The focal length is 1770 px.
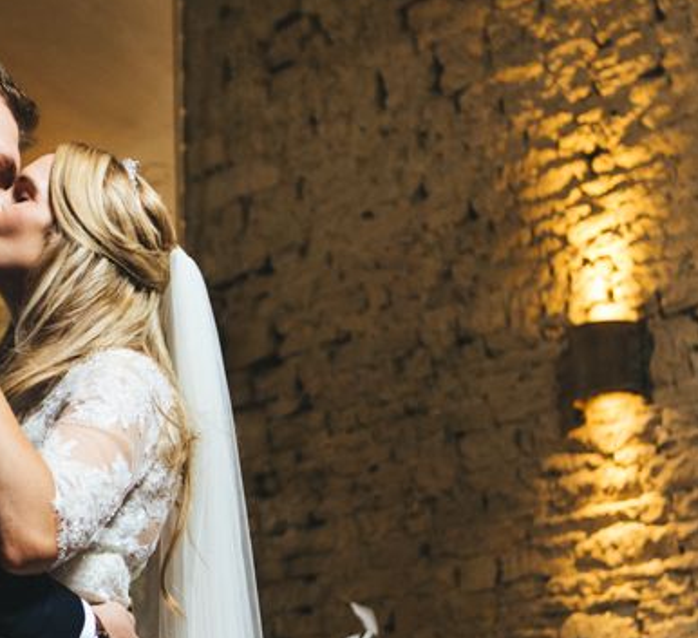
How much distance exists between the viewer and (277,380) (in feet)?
24.2

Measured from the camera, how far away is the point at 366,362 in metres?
7.04

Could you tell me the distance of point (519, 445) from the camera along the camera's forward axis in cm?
643

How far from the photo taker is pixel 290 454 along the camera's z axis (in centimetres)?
728

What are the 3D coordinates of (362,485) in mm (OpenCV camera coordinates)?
(53, 653, 6944)

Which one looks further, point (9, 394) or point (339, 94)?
point (339, 94)

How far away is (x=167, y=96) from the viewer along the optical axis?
32.5 feet

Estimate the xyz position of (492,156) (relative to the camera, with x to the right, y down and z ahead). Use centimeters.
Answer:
(54, -61, 672)

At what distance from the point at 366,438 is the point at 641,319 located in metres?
1.35

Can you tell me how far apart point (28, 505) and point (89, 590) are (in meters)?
0.29

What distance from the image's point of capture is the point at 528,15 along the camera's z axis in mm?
6701

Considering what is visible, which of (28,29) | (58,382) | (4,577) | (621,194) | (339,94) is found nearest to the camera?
(4,577)

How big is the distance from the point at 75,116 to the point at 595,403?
492 centimetres

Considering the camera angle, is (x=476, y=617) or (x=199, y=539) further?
(x=476, y=617)

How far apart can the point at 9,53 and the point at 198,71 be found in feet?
7.23

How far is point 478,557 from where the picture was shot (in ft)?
21.2

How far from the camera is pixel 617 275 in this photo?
621 centimetres

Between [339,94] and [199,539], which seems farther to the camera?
[339,94]

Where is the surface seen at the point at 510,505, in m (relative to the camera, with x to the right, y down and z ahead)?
(0.58, 0.67, 6.42)

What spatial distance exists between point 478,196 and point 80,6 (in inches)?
140

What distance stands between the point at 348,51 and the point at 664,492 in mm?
2478

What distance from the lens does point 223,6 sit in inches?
319

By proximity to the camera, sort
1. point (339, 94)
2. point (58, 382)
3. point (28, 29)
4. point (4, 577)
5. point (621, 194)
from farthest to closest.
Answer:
point (28, 29), point (339, 94), point (621, 194), point (58, 382), point (4, 577)
